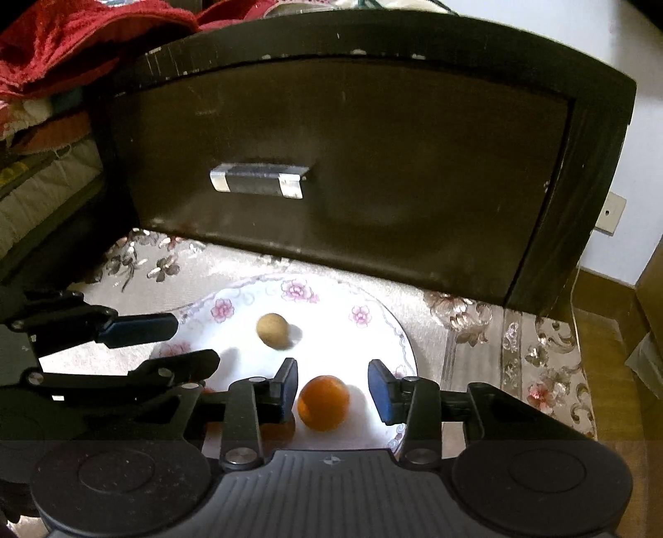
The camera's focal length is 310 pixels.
**Question:** Determine the distance from the floral cloth at (538, 352) to the orange at (324, 402). Measure in millimetres. Leave out the unit.
**Answer:** 185

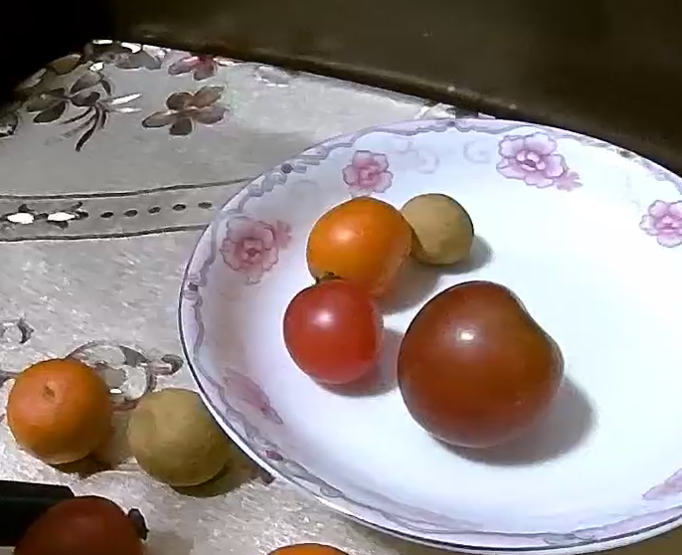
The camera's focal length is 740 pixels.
**Question:** Determine the distance from the dark red tomato at (80, 545) to the tan fruit at (179, 438). Measure in millimetres. Leave out the unit.
**Answer:** 39

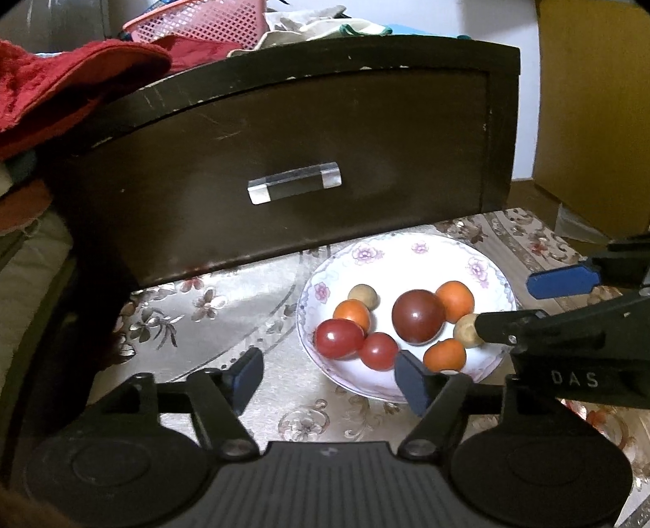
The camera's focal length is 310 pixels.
**Question:** Determine the distance from the white flowered plate at (409, 252) to the big dark red tomato at (419, 315). Measure in millimetres. Leave out the unit.
**Answer:** 101

